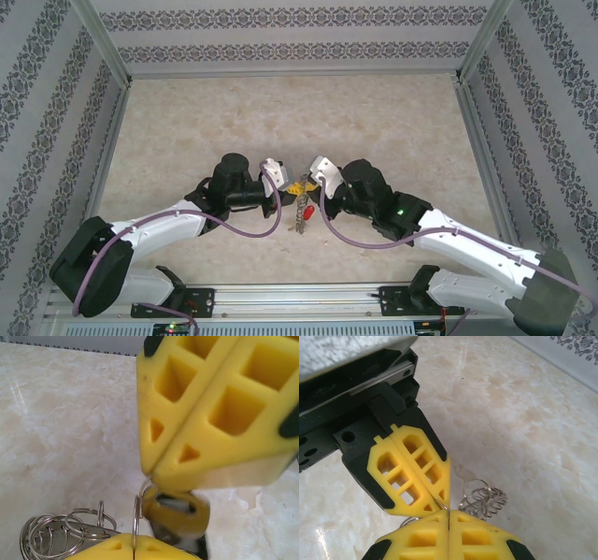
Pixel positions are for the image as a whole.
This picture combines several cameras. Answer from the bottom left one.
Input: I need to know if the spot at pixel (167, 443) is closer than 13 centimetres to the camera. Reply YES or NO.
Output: YES
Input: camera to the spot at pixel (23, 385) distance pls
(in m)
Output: 0.473 metres
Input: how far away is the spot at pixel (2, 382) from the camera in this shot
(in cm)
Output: 48.1 centimetres
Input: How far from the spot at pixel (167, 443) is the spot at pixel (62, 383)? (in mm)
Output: 472 millimetres
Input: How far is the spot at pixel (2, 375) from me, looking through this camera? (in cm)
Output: 50.0 centimetres
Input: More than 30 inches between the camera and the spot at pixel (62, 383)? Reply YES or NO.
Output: NO
